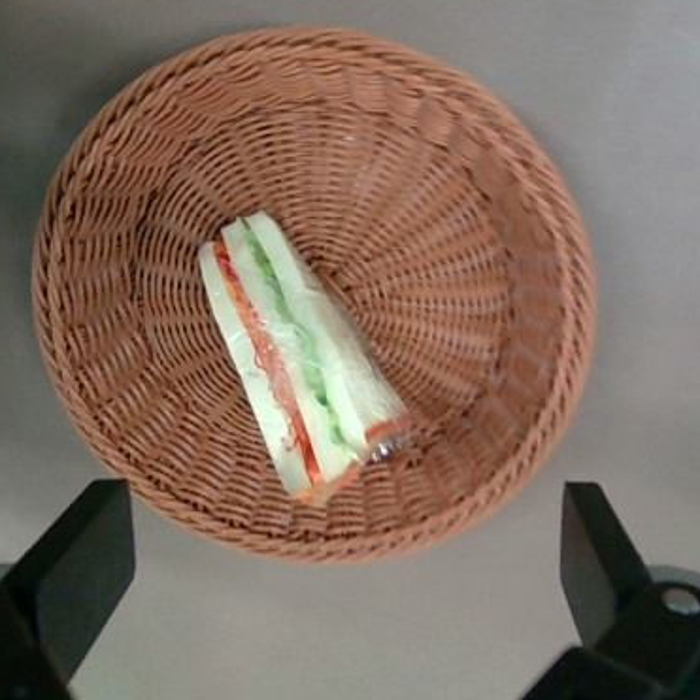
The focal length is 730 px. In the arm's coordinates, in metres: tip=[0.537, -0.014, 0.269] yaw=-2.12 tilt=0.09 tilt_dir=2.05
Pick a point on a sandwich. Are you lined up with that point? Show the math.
Sandwich: pixel (329, 412)
Going straight down, the gripper lands at: (402, 244)
Gap right in the image ≈ -0.030 m
Gap up in the image ≈ -0.056 m
Image right, in the arm's axes = (cos(yaw), sin(yaw)) = (cos(-2.12), sin(-2.12)) = (-0.522, -0.853)
Image up, in the arm's axes = (-sin(yaw), cos(yaw)) = (0.853, -0.522)
Move = gap right × image right + gap up × image up = -0.030 × (-0.522, -0.853) + (-0.056) × (0.853, -0.522) = (-0.032, 0.055) m
Goal = tip + move = (0.537, -0.014) + (-0.032, 0.055) = (0.505, 0.041) m
Distance to move = √((-0.032)² + 0.055²) = 0.064 m
Lined up (within 0.02 m)? 0.064 ≥ 0.02, so no
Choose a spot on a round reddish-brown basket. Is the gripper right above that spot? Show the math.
Round reddish-brown basket: pixel (425, 204)
Going straight down, the gripper lands at: (402, 244)
Gap right in the image ≈ 0.013 m
Gap up in the image ≈ 0.022 m
Image right, in the arm's axes = (cos(yaw), sin(yaw)) = (cos(-2.12), sin(-2.12)) = (-0.522, -0.853)
Image up, in the arm's axes = (-sin(yaw), cos(yaw)) = (0.853, -0.522)
Move = gap right × image right + gap up × image up = 0.013 × (-0.522, -0.853) + 0.022 × (0.853, -0.522) = (0.012, -0.023) m
Goal = tip + move = (0.537, -0.014) + (0.012, -0.023) = (0.549, -0.037) m
Distance to move = √(0.012² + (-0.023)²) = 0.026 m
Lined up (within 0.02 m)? 0.026 ≥ 0.02, so no
